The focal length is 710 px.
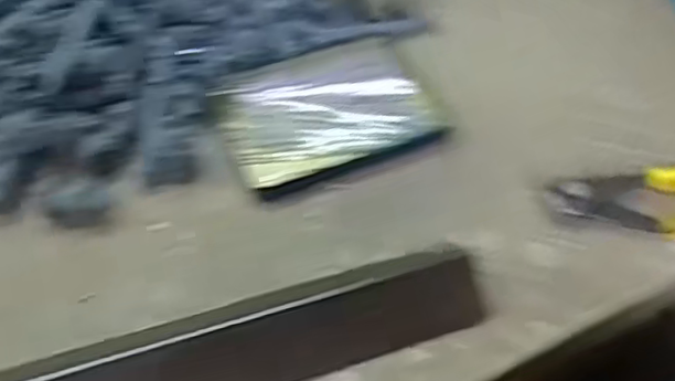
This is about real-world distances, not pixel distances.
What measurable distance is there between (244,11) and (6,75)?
146 millimetres

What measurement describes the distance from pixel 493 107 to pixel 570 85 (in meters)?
0.061

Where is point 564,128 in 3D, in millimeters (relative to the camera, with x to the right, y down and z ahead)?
(137, -37, 430)

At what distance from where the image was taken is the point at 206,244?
1.239 ft

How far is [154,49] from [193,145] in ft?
0.218

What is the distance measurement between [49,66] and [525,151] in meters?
0.274

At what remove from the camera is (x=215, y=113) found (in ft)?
1.362

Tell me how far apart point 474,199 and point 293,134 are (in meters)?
0.112

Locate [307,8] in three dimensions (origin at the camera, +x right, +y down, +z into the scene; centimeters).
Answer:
(-2.0, -12.1, 46.9)

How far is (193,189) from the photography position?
0.393 m

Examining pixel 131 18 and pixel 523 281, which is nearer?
pixel 523 281

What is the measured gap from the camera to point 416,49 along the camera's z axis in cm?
46.7

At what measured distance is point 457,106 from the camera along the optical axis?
1.431 feet

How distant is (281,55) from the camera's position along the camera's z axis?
17.57 inches

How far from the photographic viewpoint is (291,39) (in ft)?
1.485

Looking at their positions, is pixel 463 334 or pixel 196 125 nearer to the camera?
pixel 463 334

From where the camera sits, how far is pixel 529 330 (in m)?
0.350

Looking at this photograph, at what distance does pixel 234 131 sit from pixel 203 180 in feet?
0.118

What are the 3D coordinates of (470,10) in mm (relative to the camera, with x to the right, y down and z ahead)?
(94, -127, 500)

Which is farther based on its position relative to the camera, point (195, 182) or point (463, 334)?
point (195, 182)

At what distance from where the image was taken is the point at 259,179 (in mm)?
401
